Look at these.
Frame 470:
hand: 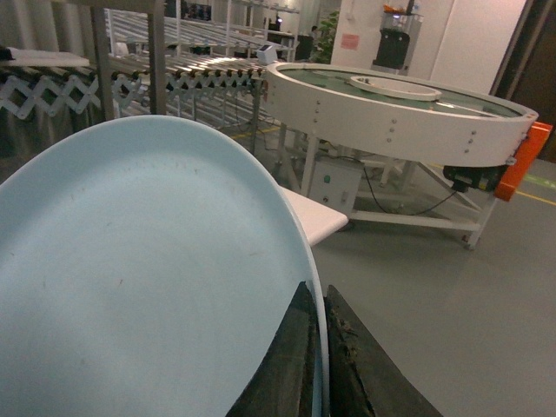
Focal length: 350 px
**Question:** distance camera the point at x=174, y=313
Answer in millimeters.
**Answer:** 124

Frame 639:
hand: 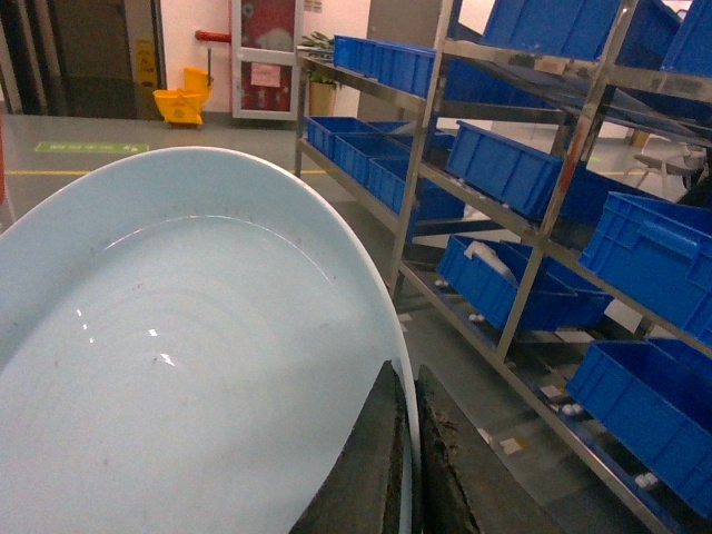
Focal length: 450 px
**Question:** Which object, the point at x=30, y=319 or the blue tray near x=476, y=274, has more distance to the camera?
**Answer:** blue tray near x=476, y=274

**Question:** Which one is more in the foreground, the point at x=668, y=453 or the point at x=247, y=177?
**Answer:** point at x=247, y=177

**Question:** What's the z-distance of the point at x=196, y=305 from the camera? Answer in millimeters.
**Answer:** 139

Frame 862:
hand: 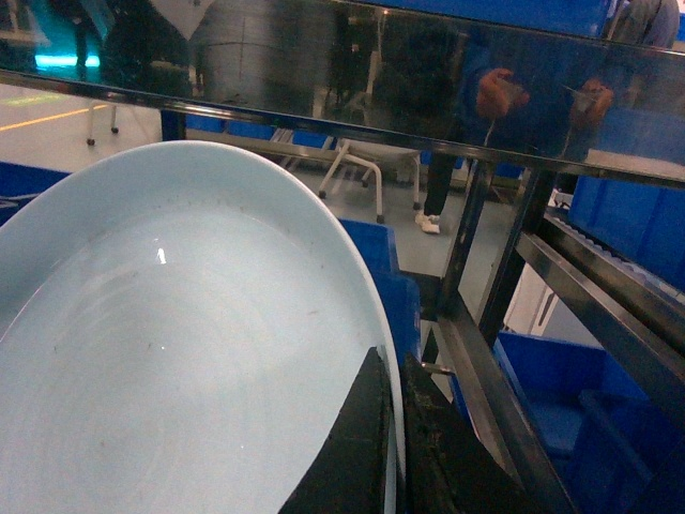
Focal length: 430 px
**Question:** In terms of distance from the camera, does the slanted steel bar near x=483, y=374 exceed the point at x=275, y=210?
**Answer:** yes

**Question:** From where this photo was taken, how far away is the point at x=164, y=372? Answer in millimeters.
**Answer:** 129

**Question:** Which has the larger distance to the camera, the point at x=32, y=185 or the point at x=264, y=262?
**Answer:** point at x=32, y=185

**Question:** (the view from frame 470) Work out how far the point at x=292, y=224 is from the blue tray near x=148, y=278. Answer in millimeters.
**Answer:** 65

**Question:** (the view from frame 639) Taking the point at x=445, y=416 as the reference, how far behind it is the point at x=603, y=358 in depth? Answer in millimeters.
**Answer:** 1130

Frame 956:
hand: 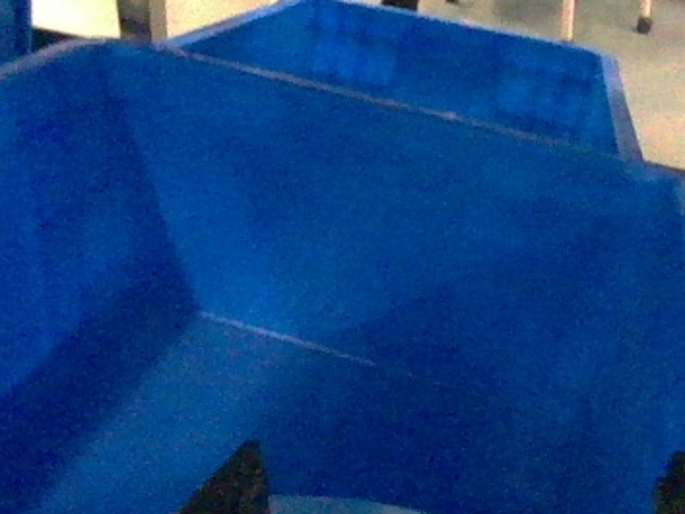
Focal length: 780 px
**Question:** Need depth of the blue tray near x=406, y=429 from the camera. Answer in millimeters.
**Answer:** 427

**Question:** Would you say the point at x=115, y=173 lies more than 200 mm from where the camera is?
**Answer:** yes

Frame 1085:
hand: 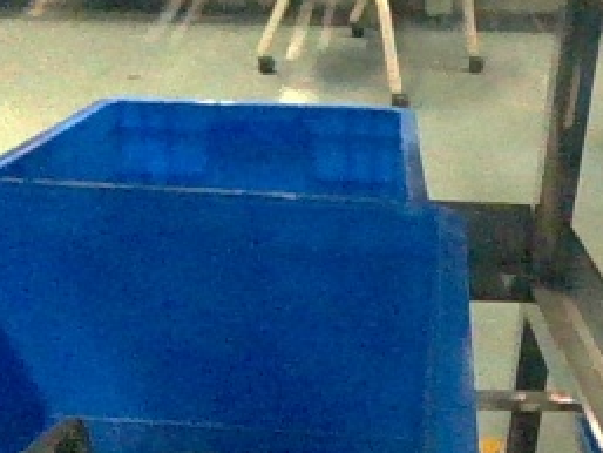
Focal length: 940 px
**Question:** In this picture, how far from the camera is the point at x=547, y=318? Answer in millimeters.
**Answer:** 923

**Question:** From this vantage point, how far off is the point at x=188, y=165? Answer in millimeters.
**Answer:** 1037

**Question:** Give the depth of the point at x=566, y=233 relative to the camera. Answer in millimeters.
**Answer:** 979

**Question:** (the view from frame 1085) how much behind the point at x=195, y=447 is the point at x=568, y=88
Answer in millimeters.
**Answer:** 331

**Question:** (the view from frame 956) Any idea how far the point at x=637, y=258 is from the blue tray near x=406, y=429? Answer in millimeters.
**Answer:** 154

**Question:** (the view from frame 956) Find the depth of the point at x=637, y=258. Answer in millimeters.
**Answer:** 374

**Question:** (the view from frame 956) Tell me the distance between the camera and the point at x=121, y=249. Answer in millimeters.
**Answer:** 475

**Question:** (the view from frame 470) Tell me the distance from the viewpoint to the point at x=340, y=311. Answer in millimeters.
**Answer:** 84

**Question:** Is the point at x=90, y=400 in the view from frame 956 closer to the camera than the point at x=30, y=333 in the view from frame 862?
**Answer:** no

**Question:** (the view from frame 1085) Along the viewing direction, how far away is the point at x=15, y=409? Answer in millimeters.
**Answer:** 633

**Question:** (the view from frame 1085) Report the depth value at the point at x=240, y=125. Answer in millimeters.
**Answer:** 1027

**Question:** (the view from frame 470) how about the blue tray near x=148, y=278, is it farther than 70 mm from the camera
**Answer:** yes

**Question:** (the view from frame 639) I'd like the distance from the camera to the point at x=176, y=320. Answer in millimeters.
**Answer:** 139

